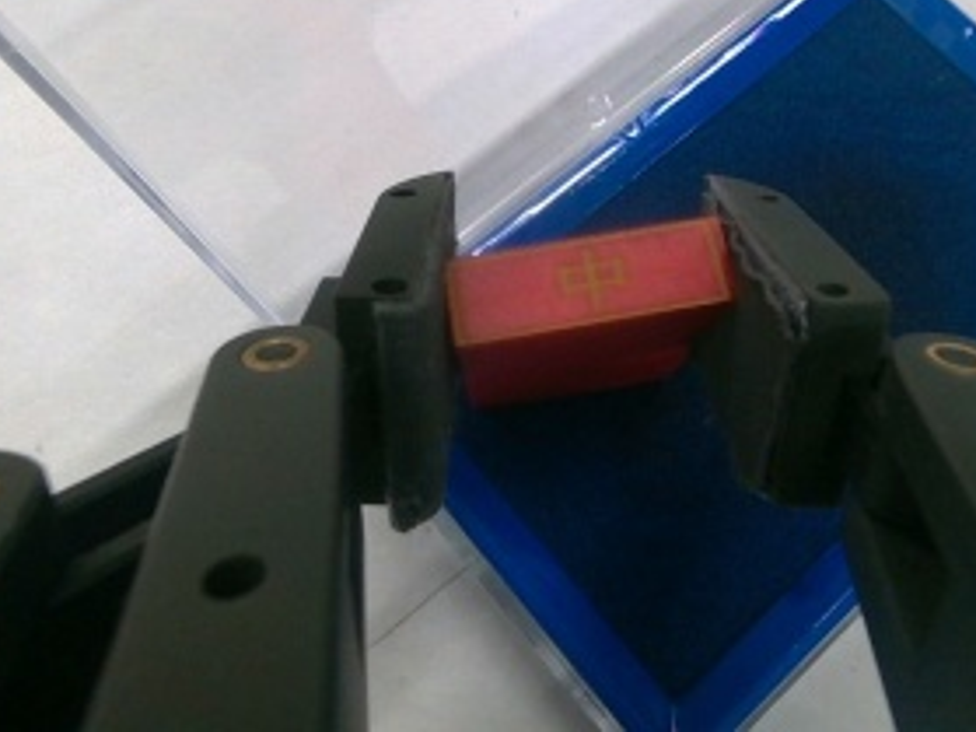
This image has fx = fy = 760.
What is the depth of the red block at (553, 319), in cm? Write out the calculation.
Physical span ≈ 3.1 cm
Endpoints: (454, 336), (736, 288)
Apparent span = √((736 − 454)² + (336 − 288)²) = 286 px
Distance = focal length × physical span / apparent span = 760 × 3.1 / 286 = 8.2 cm
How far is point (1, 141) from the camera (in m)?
0.150
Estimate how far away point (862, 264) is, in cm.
13.2
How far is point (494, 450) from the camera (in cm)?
12.2
